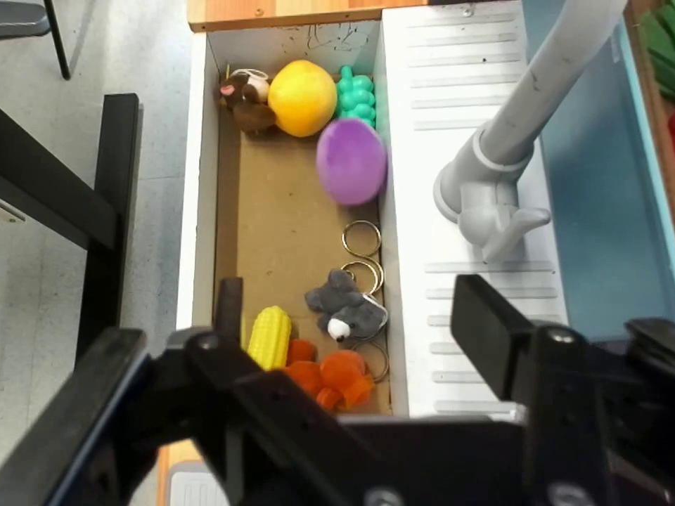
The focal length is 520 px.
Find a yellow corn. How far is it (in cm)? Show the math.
Pixel: (269, 339)
Endpoints: (251, 335), (287, 340)
Apparent size = √((287 - 251)² + (340 - 335)²) = 36 px
Actual size ≈ 3.0 cm
Distance from the camera = focal length × actual size / apparent size = 520 × 3.0 / 36 = 43.3 cm
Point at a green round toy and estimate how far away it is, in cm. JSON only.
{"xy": [354, 86], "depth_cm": 46.5}
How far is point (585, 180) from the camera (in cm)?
29.9
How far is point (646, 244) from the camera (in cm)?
23.6
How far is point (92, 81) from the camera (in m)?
1.227
